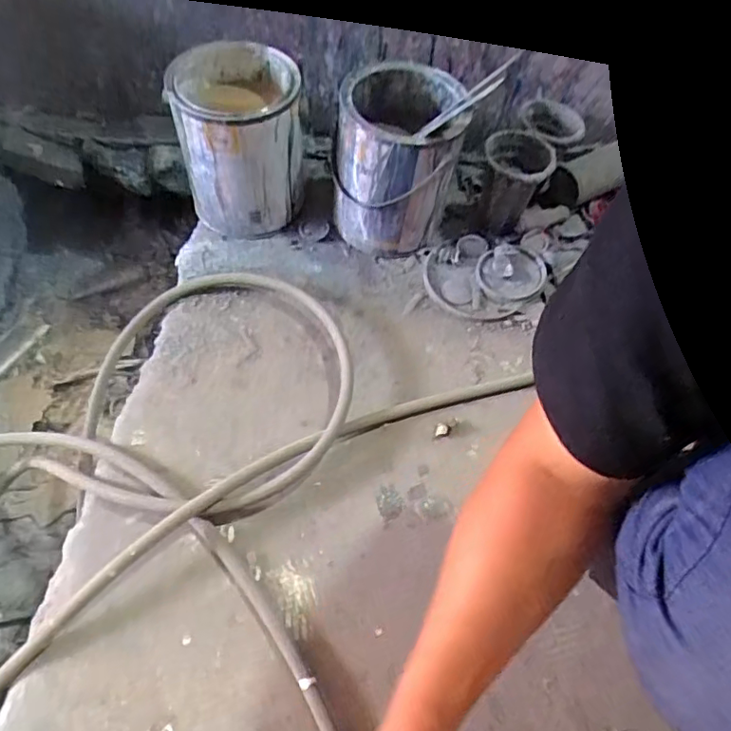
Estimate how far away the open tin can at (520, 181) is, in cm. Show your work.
Opposite edges: (511, 128), (509, 234)
True size ≈ 15.1 cm
Size in the image = √((511 - 509)² + (234 - 128)²) = 106 px
Focal length ≈ 570 px
Distance = focal length · true size / size in the image = 570 · 15.1 / 106 = 81.2 cm
